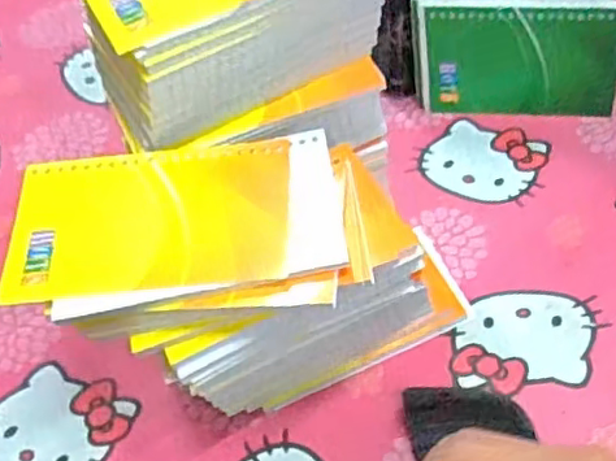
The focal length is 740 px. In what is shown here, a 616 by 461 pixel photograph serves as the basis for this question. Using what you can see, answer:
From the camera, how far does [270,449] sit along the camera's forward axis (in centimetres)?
40.6

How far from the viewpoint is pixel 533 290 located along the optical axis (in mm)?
442

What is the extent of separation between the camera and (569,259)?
45.1 cm

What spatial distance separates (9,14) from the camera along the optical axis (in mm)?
718

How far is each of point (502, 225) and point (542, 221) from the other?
0.03 metres

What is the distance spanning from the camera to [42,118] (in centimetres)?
62.2

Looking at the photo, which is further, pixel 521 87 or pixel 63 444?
pixel 521 87

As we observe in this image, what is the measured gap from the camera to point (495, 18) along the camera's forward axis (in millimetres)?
496

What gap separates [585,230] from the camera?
1.515 feet

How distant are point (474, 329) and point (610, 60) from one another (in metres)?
0.21

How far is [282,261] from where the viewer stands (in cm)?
34.5

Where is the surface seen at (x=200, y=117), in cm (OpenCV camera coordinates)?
(-5.0, -5.4, 39.3)

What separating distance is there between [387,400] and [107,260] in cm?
16.4

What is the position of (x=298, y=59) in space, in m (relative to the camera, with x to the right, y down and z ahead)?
(-0.003, -0.086, 0.400)

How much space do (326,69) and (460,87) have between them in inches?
6.32

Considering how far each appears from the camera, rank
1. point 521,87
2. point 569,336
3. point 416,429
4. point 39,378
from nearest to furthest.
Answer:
1. point 416,429
2. point 569,336
3. point 39,378
4. point 521,87

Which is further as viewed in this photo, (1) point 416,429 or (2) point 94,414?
(2) point 94,414

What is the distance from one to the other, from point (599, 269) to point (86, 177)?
0.29 meters

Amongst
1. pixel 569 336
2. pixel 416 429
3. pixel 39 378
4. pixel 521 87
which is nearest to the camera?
pixel 416 429

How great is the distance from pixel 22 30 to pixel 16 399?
1.186ft

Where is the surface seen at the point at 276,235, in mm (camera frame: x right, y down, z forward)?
(-13, 3, 352)

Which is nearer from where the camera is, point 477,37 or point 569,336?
point 569,336

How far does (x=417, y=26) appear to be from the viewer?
513 mm
